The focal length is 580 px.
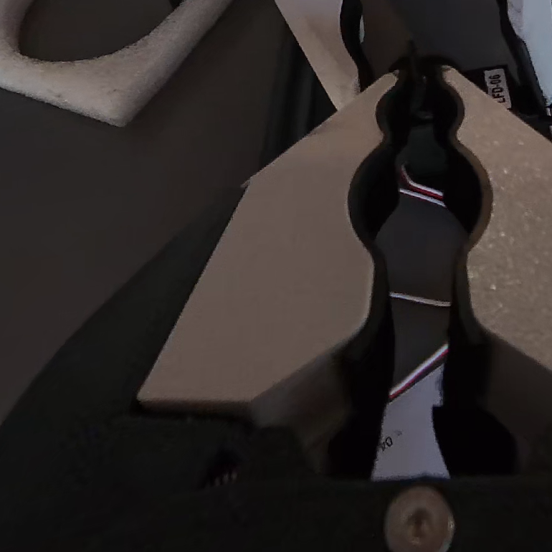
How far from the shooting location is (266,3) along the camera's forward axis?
255mm

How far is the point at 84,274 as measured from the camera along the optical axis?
0.760ft

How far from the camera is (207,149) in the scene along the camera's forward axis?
0.767 ft

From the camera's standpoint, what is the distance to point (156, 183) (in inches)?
9.29

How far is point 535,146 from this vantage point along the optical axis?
0.09m

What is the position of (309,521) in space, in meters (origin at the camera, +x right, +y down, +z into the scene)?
(0.004, 0.020, 0.059)

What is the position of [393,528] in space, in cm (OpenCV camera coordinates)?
(1.1, 2.1, 5.7)

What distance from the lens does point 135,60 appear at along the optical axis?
0.814 ft

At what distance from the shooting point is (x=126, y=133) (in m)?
0.25

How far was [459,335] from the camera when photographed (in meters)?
0.08

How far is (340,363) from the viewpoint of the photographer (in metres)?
0.07
